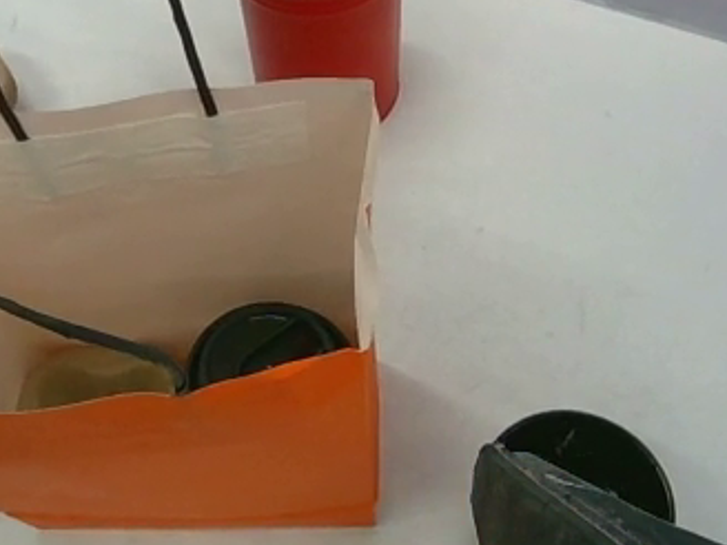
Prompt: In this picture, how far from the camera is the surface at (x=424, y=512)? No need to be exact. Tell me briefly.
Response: The surface at (x=424, y=512) is at a depth of 21 inches.

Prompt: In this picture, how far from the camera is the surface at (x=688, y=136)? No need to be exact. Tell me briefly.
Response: The surface at (x=688, y=136) is at a depth of 25 inches.

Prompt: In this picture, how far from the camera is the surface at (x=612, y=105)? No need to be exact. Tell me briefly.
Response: The surface at (x=612, y=105) is at a depth of 26 inches.

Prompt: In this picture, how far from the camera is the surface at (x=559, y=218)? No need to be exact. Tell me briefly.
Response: The surface at (x=559, y=218) is at a depth of 24 inches.

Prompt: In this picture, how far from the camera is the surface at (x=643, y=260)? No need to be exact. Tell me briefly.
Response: The surface at (x=643, y=260) is at a depth of 24 inches.

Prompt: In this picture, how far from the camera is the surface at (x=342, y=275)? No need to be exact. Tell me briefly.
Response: The surface at (x=342, y=275) is at a depth of 17 inches.

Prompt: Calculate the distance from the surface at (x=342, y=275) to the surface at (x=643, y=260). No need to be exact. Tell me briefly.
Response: The surface at (x=342, y=275) and the surface at (x=643, y=260) are 10 inches apart.

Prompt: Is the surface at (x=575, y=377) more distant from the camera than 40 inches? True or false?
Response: false

